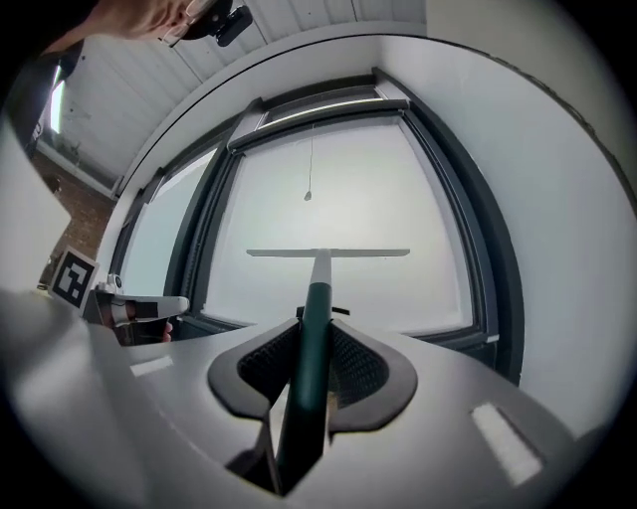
(1) What is the distance between the camera and pixel (316,173) (centimeters)? Tell me briefly.
Solution: Maybe 49.6 cm.
(2) From where this photo was taken, how far away is pixel (358,364) (centimeters)? Tell me briefly.
Solution: Close to 7.0 cm.
(3) From the camera, how far is pixel (266,138) (centimeters)? Tell me briefly.
Solution: Pixel (266,138) sits about 54.0 cm away.
(4) Along the camera's optical axis, how much farther is pixel (308,145) than pixel (355,192) (centimeters)? Tell me briefly.
Solution: By about 13.5 cm.
(5) What's the distance to pixel (227,181) from the camera position (centimeters)? Tell me briefly.
Solution: I'd say 55.9 cm.
(6) Find the depth of pixel (443,303). (in centimeters) Tell me briefly.
Solution: Close to 28.1 cm.
(7) If I drew a straight line from pixel (355,192) to pixel (443,303), how long would it be (centimeters)? Tell me briefly.
Solution: ~38.0 cm
